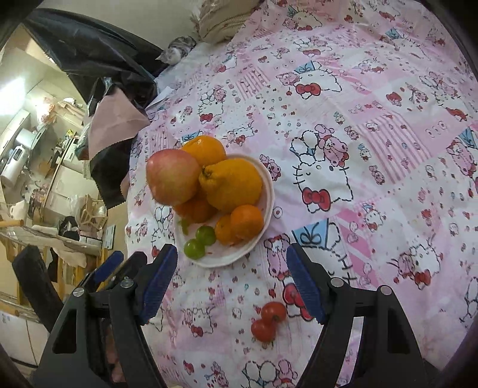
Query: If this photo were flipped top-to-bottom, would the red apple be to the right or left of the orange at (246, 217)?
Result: Left
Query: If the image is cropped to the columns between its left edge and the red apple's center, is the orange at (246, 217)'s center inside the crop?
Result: No
